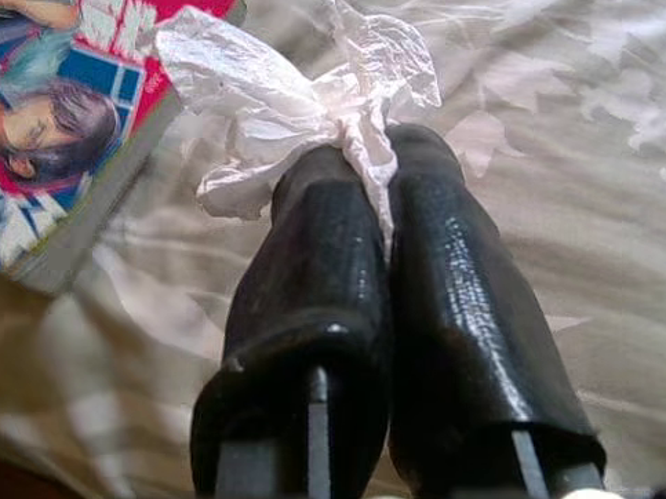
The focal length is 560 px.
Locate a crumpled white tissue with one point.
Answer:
(288, 88)

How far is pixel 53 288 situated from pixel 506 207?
16.4 cm

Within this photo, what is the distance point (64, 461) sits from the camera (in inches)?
8.27

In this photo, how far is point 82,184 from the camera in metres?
0.203

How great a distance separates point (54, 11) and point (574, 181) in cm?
23.5

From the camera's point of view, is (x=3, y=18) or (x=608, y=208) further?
(x=3, y=18)

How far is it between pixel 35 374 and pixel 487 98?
207mm

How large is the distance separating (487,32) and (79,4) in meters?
0.184

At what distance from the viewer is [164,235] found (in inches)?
8.10

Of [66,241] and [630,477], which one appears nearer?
[630,477]

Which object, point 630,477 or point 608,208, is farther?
point 608,208

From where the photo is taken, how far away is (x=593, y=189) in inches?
8.02

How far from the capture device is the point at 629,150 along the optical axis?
211mm

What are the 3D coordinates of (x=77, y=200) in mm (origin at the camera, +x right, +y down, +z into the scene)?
(-92, -18, 200)

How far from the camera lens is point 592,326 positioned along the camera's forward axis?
0.592 ft

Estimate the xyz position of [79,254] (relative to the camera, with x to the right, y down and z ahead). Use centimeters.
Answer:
(-9.0, 0.2, 19.9)

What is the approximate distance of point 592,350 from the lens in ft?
0.581

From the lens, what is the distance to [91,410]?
0.666ft
